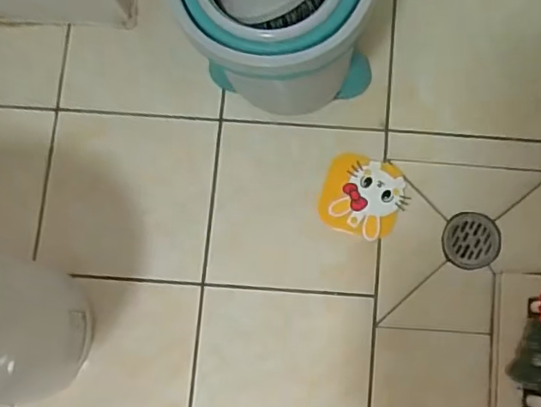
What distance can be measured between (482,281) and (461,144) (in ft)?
0.871

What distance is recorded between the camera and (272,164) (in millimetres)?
1068

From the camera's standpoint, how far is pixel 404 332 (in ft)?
3.159

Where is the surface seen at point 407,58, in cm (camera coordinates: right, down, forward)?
(26.2, -27.4, 108.3)

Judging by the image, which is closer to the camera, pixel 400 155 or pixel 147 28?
pixel 400 155

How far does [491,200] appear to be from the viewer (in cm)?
100.9

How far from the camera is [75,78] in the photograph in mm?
1196

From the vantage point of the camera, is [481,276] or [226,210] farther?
[226,210]

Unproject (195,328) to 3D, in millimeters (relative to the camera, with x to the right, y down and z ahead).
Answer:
(-131, 223, 1012)

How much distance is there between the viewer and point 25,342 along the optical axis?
91.4 centimetres

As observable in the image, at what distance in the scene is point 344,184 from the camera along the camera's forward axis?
1.040 m

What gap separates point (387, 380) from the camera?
94.6 centimetres

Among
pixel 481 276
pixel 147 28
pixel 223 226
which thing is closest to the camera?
pixel 481 276

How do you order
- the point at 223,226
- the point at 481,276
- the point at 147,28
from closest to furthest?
the point at 481,276 < the point at 223,226 < the point at 147,28

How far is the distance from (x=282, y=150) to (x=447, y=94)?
33.3 centimetres

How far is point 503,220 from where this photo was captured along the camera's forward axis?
99.0 centimetres

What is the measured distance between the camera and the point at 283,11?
2.700 ft

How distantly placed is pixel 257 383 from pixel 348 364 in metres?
0.163

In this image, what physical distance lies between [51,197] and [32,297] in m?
0.267

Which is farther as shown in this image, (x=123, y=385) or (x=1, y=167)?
(x=1, y=167)

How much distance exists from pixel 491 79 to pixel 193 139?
57.3 cm

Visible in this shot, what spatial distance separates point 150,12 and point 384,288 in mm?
698

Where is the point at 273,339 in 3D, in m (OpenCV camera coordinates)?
(0.006, 0.241, 0.991)
